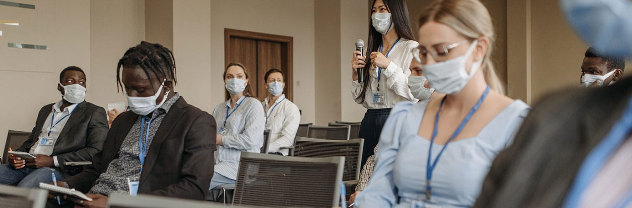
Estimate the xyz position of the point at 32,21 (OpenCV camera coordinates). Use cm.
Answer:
(-331, -97, 660)

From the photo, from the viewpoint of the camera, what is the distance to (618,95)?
0.54 metres

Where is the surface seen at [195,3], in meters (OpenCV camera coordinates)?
(-1.64, -1.38, 7.70)

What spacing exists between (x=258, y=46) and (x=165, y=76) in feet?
22.6

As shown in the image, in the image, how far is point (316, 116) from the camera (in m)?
10.1

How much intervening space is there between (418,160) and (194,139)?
1.16m

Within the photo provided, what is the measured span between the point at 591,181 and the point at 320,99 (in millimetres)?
9477

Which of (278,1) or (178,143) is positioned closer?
(178,143)

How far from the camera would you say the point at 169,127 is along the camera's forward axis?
95.9 inches

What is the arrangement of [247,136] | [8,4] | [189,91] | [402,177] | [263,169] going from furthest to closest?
[189,91] > [8,4] > [247,136] > [263,169] > [402,177]

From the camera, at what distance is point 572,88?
1.93 feet

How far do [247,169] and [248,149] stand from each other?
1.69 metres

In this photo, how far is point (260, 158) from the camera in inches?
90.9

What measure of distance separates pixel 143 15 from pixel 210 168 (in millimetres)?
6108

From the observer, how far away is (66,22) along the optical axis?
6.89 m

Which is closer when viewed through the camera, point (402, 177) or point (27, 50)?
point (402, 177)

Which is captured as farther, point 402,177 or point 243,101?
point 243,101

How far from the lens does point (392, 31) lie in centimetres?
316

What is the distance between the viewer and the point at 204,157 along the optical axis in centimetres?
237

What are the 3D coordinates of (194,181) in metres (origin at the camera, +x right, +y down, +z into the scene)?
(-0.49, 0.32, 2.30)

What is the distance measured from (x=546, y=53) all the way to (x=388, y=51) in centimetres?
715

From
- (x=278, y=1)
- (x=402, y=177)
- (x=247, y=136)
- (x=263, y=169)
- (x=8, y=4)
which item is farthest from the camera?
(x=278, y=1)

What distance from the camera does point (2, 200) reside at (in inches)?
60.6
